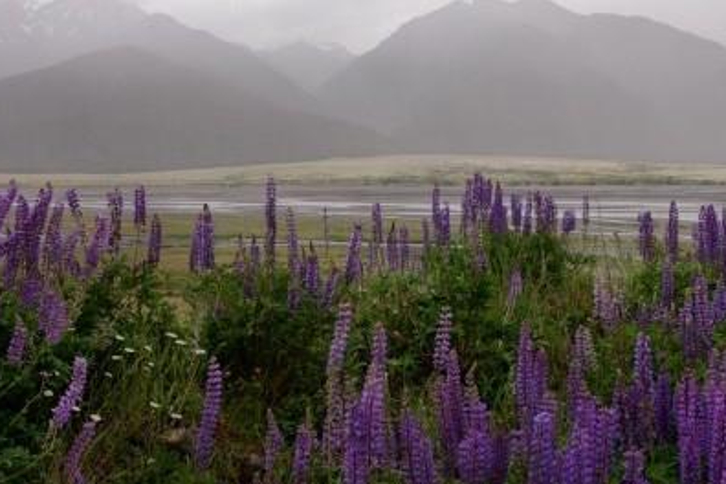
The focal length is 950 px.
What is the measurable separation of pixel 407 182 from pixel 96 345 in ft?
233

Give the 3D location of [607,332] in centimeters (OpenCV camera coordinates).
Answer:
(146, 54, 569)

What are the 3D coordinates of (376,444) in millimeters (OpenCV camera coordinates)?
(46, 687, 3219)

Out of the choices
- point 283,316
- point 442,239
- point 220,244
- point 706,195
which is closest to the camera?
point 283,316

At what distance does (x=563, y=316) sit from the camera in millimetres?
6679

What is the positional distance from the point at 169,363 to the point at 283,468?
1283 millimetres

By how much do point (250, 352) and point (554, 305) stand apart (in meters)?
2.71

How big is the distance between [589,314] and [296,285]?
2.43 metres

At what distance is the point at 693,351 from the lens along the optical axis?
16.3ft

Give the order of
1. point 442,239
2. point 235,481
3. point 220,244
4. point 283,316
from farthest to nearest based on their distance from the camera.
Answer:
point 220,244 > point 442,239 > point 283,316 > point 235,481

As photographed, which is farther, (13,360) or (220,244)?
(220,244)

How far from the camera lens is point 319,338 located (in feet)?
18.1

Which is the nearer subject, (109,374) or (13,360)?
(13,360)

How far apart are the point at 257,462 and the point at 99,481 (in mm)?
805

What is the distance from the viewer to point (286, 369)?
5379mm

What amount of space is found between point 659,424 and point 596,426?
974mm

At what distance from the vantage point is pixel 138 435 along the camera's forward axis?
438 centimetres

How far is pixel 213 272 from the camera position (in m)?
6.12

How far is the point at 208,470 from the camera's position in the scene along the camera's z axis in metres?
4.14

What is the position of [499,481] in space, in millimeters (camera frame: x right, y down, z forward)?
(472, 827, 3285)

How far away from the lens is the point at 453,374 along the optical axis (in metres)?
3.58

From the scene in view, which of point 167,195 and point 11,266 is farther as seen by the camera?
point 167,195

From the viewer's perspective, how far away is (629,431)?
385cm
